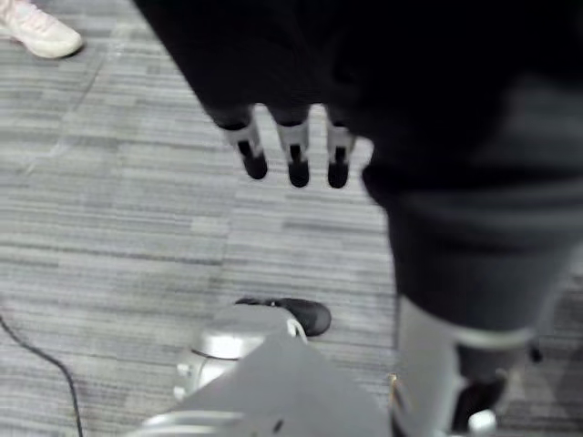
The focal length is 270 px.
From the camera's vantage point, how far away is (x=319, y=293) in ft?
1.71

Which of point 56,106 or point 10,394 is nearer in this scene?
point 10,394

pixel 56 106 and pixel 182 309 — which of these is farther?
pixel 56 106

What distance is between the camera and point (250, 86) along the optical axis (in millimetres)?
77

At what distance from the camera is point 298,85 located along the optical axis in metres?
0.07

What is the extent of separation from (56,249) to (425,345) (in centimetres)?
71.0

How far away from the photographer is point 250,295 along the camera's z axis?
52.7 cm

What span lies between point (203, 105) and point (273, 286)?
464mm

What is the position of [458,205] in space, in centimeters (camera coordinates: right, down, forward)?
(3.7, -0.5, 6.5)

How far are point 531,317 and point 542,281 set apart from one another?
15mm

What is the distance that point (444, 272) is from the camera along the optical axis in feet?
0.26

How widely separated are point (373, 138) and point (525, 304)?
0.07 meters

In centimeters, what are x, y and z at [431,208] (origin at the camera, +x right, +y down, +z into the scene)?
(3.2, -0.4, 6.7)

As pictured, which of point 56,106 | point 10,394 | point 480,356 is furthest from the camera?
point 56,106

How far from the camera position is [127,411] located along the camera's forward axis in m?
0.47

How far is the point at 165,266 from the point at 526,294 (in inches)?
22.72

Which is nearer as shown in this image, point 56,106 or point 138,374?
point 138,374

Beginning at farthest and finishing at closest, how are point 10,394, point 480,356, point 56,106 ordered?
point 56,106 > point 10,394 > point 480,356

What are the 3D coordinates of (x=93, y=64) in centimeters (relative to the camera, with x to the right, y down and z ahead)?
(-52.0, -41.2, 69.8)

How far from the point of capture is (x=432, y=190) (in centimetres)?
6.7

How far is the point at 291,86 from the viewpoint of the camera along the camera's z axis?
0.241ft

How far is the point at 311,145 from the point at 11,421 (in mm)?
770

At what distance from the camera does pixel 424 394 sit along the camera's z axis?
0.11 m
